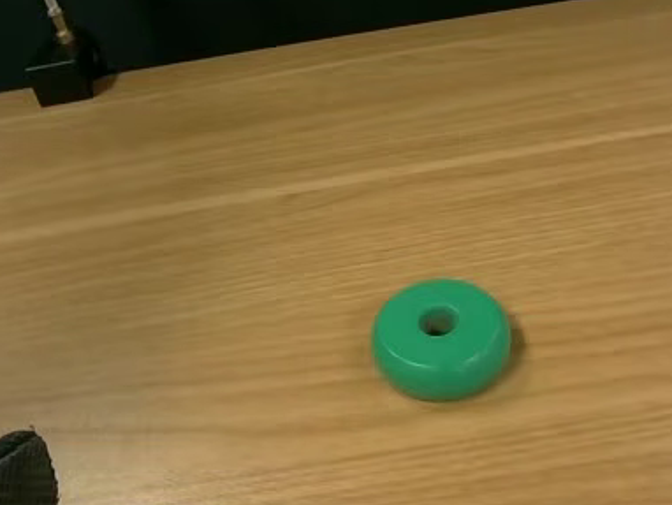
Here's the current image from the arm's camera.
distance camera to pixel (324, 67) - 55 centimeters
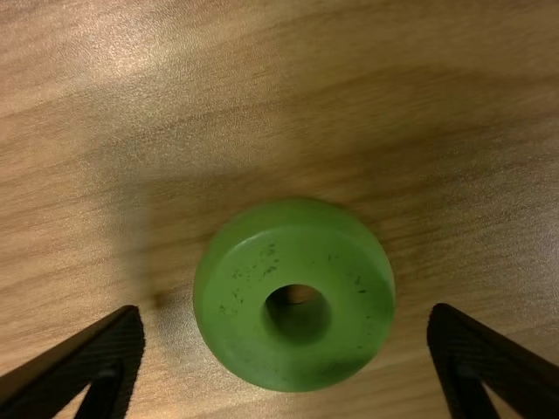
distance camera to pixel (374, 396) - 11 centimeters
